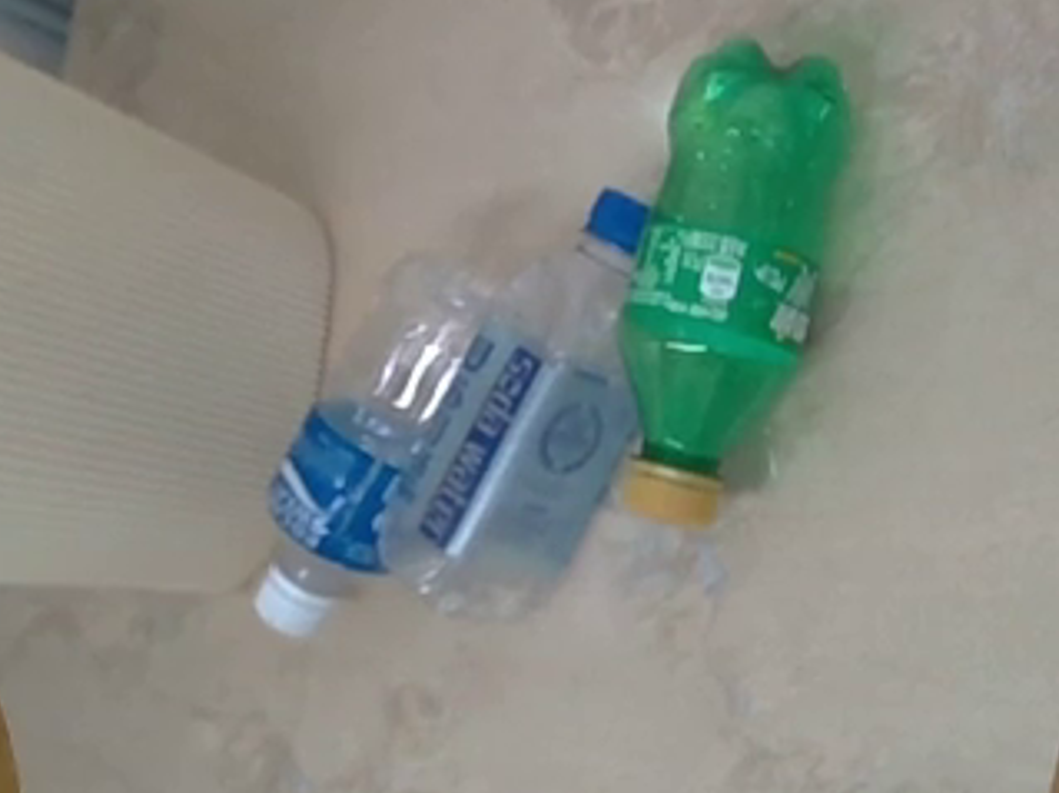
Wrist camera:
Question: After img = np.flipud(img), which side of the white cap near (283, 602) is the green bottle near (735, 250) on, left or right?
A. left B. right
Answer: B. right

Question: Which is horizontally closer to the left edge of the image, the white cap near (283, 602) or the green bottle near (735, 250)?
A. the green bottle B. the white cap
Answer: B. the white cap

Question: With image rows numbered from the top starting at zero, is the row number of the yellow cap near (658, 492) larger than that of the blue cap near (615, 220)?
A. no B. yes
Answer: B. yes

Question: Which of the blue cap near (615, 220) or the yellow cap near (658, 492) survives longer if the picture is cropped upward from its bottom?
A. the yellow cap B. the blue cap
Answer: B. the blue cap

